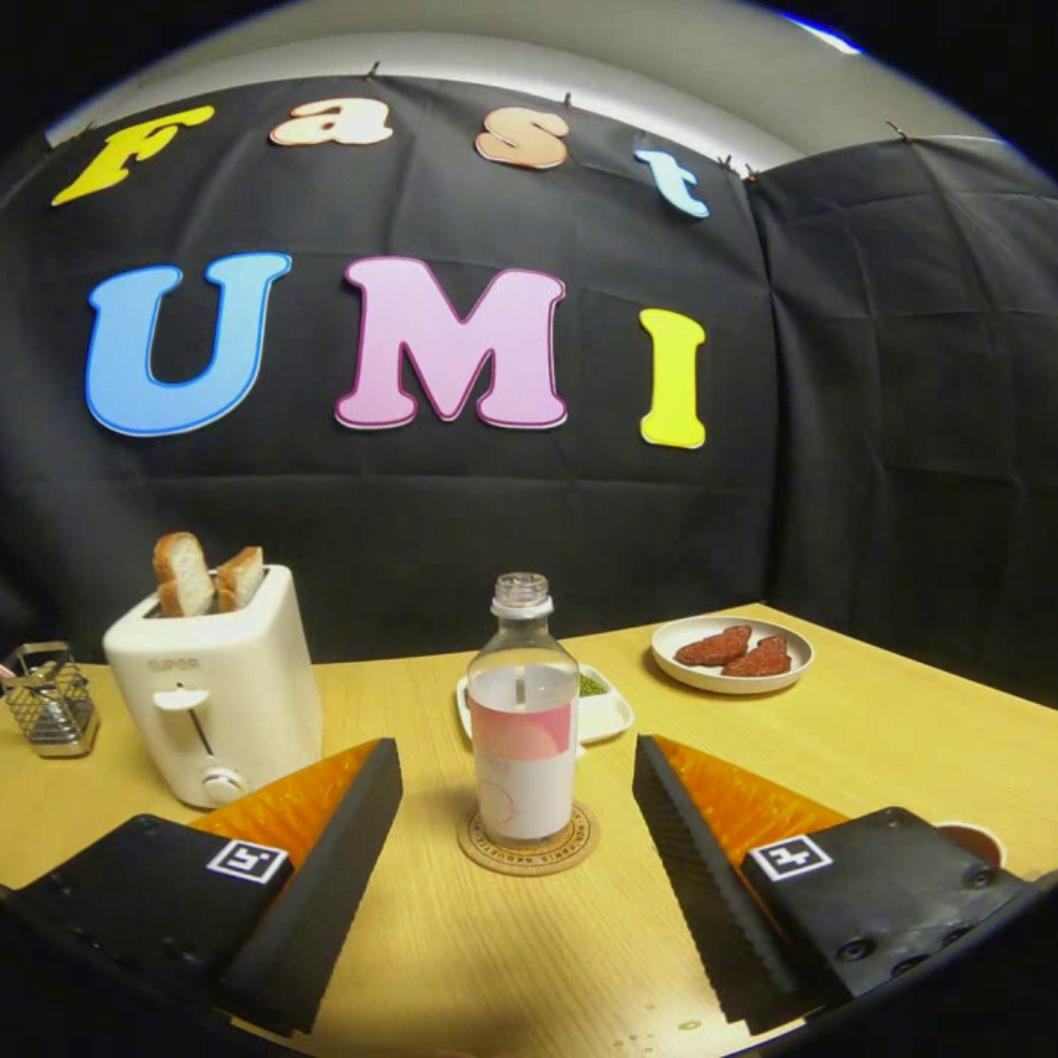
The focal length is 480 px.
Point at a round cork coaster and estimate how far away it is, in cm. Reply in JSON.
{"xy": [529, 841], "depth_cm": 23.5}
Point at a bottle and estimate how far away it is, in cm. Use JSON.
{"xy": [523, 713], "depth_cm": 20.8}
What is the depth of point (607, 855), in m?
0.234
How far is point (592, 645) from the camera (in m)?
0.597
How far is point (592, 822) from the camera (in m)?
0.266
